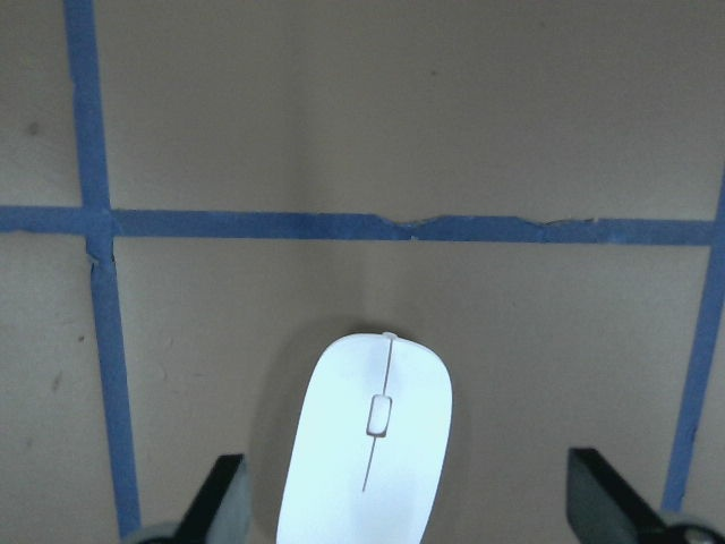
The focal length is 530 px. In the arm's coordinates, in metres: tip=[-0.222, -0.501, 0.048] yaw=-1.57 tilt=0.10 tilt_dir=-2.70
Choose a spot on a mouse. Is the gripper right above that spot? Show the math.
Mouse: at (374, 427)
Where the gripper would land: (392, 407)
Offset right in the picture ~ -0.007 m
Offset up in the picture ~ -0.008 m
Picture right, in the arm's axes = (cos(yaw), sin(yaw)) = (cos(-1.57), sin(-1.57)) = (0.001, -1.000)
Picture up, in the arm's axes = (-sin(yaw), cos(yaw)) = (1.000, 0.001)
Move = offset right * picture right + offset up * picture up = -0.007 * (0.001, -1.000) + (-0.008) * (1.000, 0.001) = (-0.008, 0.007) m
Goal = tip + move = (-0.222, -0.501) + (-0.008, 0.007) = (-0.230, -0.494) m
Length of the move = sqrt((-0.008)**2 + 0.007**2) = 0.011 m
Lined up (within 0.02 m)? 0.011 < 0.02, so yes
